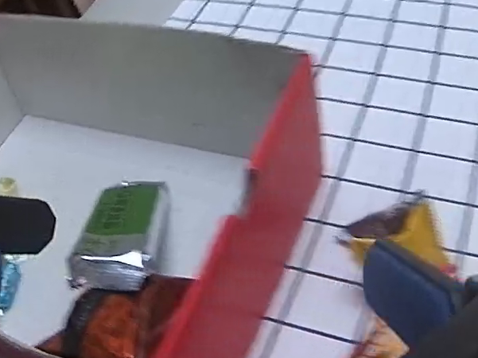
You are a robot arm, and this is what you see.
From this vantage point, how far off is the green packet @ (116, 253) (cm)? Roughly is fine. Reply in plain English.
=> In camera coordinates, the green packet @ (116, 253) has a depth of 32 centimeters.
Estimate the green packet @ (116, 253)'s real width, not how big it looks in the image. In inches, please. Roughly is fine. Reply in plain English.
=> For the green packet @ (116, 253), the width is 2 inches.
